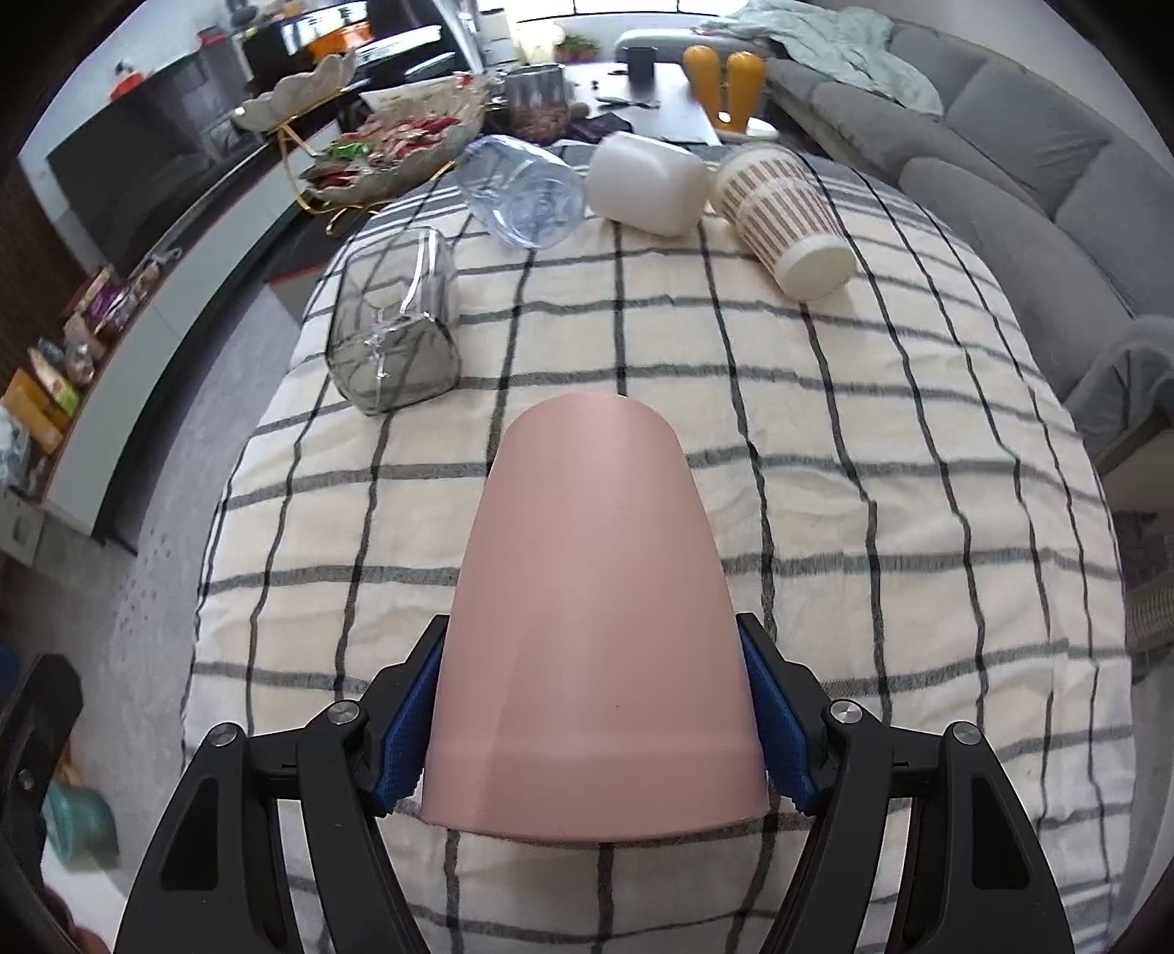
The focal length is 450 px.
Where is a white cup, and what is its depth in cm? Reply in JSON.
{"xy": [646, 182], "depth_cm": 21.8}
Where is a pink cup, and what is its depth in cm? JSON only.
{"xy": [596, 616], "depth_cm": 7.8}
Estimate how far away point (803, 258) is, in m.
0.191
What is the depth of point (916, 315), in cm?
21.8
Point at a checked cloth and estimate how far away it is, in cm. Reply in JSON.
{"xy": [842, 469], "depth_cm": 18.0}
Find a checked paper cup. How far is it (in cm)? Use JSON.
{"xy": [785, 214], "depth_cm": 19.2}
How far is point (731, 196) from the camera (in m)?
0.215
